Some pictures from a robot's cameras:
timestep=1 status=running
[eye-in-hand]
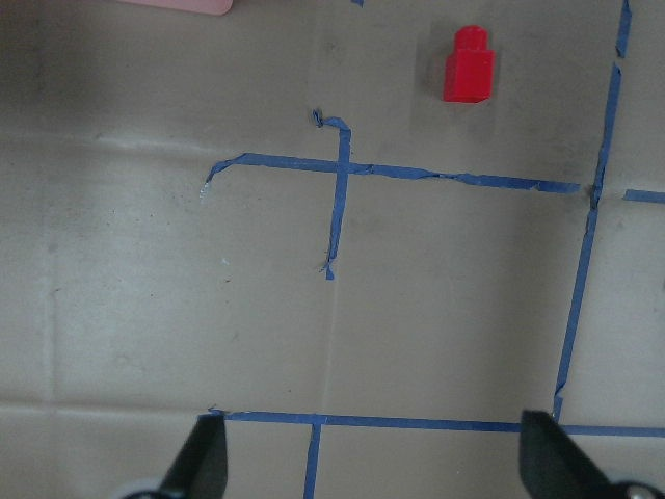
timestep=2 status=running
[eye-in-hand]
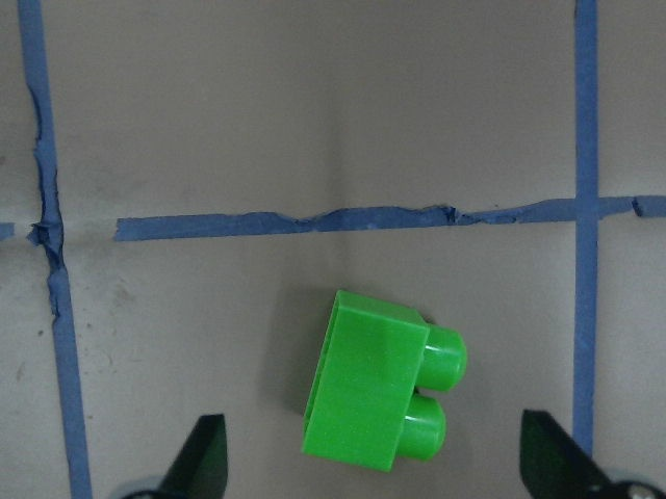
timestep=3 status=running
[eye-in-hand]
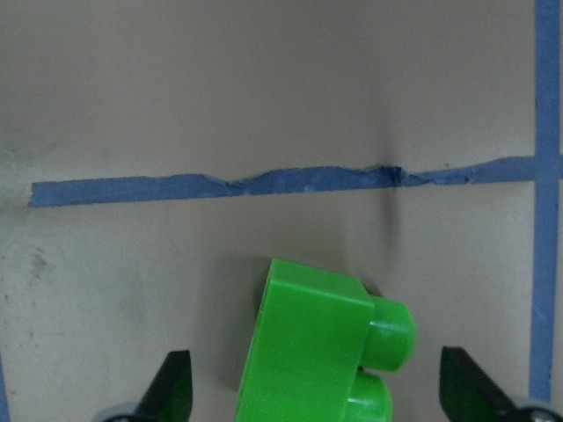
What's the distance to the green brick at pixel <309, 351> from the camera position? About 14.2 cm.
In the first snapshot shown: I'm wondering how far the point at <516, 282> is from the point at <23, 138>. That's roughly 45.2 cm.
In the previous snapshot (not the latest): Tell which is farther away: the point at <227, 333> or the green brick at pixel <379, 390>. The farther one is the point at <227, 333>.
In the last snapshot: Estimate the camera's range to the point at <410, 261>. 17.2 cm or so.
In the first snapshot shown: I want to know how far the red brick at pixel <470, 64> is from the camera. The depth is 38.8 cm.
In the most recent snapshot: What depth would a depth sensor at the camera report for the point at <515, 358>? Approximately 17.8 cm.
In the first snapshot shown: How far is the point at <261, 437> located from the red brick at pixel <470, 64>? 38.2 cm
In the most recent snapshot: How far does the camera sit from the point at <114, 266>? Looks like 17.3 cm.
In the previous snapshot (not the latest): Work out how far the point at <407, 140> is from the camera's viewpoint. The camera is 21.3 cm from the point at <407, 140>.
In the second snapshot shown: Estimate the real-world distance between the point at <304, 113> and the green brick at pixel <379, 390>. Around 12.0 cm.
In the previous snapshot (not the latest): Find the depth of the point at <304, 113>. Depth: 21.1 cm.
